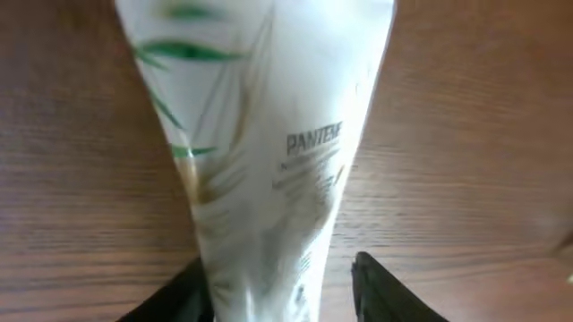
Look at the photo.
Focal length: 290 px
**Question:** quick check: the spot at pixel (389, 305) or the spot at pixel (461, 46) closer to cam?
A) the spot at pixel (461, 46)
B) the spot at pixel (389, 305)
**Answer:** B

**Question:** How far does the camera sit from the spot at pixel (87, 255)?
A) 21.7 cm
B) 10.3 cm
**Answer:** B

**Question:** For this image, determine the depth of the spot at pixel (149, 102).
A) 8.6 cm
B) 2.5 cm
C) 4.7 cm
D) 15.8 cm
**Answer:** A

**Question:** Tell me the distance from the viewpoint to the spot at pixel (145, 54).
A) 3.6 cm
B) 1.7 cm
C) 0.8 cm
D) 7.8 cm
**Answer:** D

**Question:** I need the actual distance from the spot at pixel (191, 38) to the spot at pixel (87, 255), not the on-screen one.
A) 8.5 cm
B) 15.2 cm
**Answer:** A

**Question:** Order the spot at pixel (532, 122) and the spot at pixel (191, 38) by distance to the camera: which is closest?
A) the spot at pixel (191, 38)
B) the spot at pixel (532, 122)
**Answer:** A

